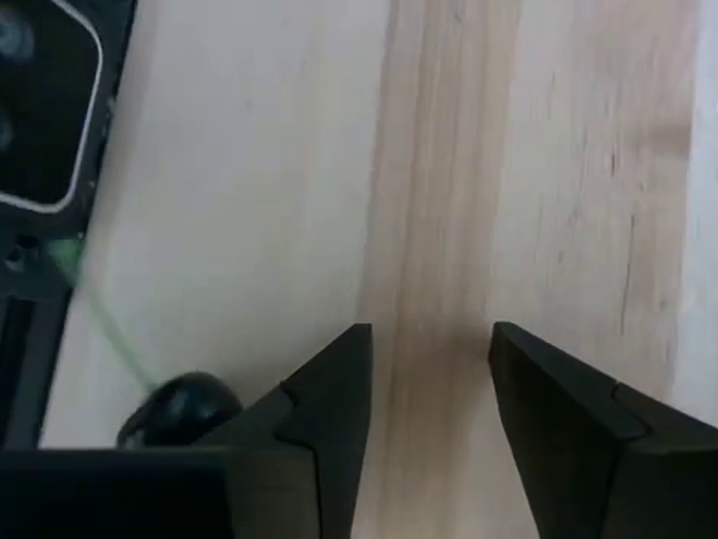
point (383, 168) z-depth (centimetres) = 12
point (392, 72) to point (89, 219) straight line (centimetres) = 8
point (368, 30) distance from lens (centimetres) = 12
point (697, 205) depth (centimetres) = 11
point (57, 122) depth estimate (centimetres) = 11
